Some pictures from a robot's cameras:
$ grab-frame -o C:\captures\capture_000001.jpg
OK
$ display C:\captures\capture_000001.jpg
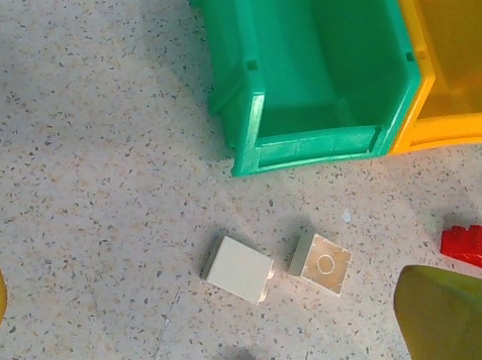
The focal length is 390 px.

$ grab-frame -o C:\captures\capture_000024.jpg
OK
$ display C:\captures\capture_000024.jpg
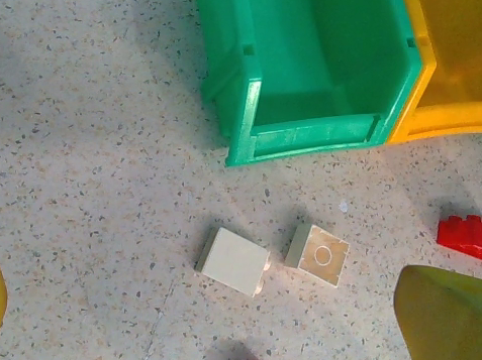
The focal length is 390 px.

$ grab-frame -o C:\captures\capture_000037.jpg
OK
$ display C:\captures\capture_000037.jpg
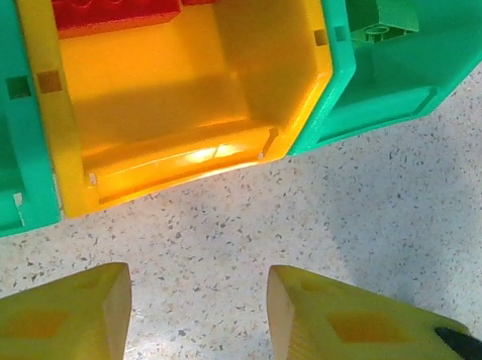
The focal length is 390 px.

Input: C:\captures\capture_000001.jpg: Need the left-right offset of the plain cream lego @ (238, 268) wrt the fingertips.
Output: The side offset from the fingertips to the plain cream lego @ (238, 268) works out to 2.6 cm to the right.
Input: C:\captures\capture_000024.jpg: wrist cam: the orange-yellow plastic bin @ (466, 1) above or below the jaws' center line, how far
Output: In the gripper's frame, the orange-yellow plastic bin @ (466, 1) sits relative to its pointing line, up or down, at 3.0 cm up.
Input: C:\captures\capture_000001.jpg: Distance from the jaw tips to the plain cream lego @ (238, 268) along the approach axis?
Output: Along the tool axis, the plain cream lego @ (238, 268) sits beyond the tool tip by 12.3 cm.
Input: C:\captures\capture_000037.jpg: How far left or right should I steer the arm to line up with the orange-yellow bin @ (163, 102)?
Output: The left/right gap between the gripper fingers and the orange-yellow bin @ (163, 102) measures 2.0 cm to the left.
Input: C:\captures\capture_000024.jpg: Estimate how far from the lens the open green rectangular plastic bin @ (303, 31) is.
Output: The camera sees the open green rectangular plastic bin @ (303, 31) at a depth of 32.0 cm.
